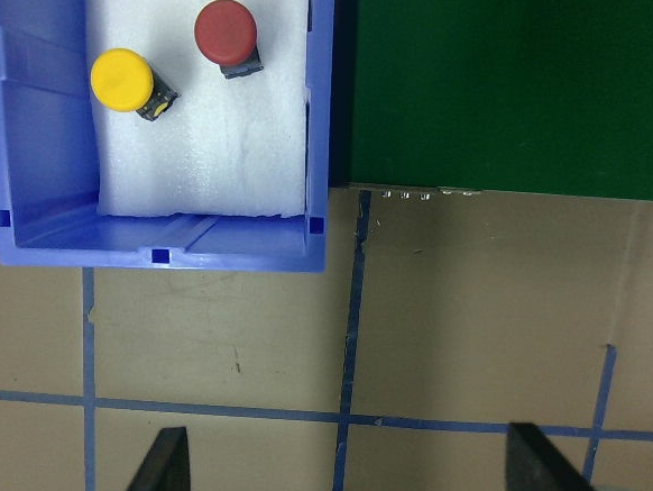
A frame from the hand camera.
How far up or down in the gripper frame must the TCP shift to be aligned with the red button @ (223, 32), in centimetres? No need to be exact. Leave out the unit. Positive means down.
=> -17
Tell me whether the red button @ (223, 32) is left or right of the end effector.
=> left
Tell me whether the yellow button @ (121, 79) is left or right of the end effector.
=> left
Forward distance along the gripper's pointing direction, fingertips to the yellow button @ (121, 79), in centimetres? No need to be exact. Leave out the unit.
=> 18
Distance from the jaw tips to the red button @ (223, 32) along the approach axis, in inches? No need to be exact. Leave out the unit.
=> 7
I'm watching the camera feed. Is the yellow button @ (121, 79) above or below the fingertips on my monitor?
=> above
